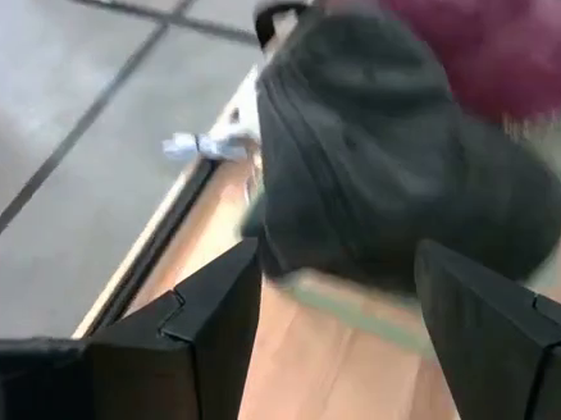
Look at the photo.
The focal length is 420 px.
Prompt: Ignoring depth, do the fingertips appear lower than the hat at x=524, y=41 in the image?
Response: yes

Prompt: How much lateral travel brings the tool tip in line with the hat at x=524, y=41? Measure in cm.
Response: 15.1 right

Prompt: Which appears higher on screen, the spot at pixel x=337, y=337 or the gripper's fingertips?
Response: the gripper's fingertips

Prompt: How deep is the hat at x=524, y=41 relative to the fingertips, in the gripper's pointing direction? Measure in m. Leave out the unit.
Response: 0.222

